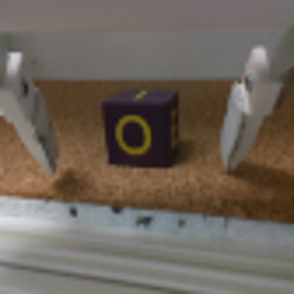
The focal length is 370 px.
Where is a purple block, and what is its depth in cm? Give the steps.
Pixel: (141, 127)
Opposite edges: (106, 129), (176, 129)
Size in pixels = 176 - 106 = 70 px
Physical size ≈ 3.8 cm
Distance = focal length · physical size / size in pixels = 370 · 3.8 / 70 = 20.1 cm
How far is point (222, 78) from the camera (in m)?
0.443
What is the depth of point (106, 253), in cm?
14.7
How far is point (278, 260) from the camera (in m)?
0.140
